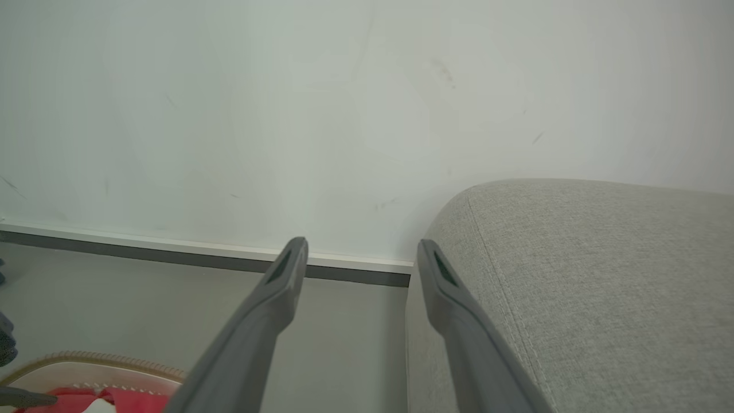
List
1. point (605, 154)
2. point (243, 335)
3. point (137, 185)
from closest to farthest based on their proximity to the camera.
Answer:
1. point (243, 335)
2. point (605, 154)
3. point (137, 185)

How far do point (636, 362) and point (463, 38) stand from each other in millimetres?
391

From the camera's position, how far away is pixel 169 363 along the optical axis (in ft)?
1.50

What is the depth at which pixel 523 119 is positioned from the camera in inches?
16.03

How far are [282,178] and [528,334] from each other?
44.7cm

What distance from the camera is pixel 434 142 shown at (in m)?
0.44

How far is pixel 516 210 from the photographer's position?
0.26 metres

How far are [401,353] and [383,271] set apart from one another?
165 mm

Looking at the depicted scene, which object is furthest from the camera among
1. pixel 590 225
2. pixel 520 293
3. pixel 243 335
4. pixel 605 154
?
pixel 605 154

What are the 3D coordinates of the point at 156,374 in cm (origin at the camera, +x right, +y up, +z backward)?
(-23.8, -16.7, -30.7)

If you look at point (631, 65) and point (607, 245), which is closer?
point (607, 245)

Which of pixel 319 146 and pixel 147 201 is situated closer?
pixel 319 146

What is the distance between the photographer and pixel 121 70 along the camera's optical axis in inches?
16.52

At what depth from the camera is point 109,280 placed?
591 millimetres

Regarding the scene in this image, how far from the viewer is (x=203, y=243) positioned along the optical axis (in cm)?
61.0

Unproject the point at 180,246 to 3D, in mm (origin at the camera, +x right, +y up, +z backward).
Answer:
(-407, -39, -609)

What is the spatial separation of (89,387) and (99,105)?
0.44m

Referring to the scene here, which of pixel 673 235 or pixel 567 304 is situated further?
pixel 673 235

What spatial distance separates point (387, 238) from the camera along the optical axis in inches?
22.06

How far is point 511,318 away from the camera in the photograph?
0.18 meters

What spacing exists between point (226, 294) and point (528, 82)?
65.8 cm

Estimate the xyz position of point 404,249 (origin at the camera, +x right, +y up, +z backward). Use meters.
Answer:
(0.080, -0.044, -0.572)

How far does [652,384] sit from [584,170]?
1.381ft
